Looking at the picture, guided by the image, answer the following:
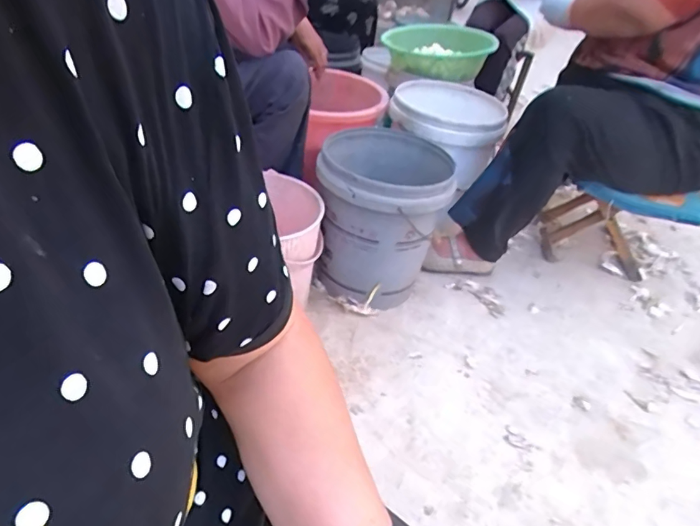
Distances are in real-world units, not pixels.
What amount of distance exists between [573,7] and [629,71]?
0.400 meters

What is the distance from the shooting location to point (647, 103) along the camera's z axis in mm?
948

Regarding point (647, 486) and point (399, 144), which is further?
point (399, 144)

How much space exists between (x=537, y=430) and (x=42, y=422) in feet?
3.072

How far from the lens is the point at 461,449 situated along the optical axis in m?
0.839

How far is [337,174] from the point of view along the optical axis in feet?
3.057

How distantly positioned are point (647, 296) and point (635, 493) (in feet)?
2.095

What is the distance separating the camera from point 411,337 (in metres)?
1.058

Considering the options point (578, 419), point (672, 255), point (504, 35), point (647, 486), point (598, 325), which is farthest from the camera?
point (504, 35)

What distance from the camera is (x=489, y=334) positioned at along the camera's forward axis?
1084 millimetres

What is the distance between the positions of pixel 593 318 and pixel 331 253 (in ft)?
2.246

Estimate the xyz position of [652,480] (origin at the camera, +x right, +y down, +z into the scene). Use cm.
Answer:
(54.8, 39.4, 83.6)

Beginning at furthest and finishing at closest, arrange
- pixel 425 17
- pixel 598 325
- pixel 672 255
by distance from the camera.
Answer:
pixel 425 17
pixel 672 255
pixel 598 325

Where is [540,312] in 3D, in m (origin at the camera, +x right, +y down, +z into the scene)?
(0.492, 0.128, 1.190)

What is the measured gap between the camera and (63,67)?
0.416ft

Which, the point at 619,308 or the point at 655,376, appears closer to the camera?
the point at 655,376

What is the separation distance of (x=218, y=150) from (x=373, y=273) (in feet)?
2.821

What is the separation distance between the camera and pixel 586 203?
1.414 m

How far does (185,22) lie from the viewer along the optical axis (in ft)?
0.536

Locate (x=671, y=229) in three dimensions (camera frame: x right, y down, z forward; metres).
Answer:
(1.068, -0.111, 1.537)

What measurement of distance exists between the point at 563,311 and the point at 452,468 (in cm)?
57.5

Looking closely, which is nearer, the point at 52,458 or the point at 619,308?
the point at 52,458

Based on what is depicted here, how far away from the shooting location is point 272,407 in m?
0.279
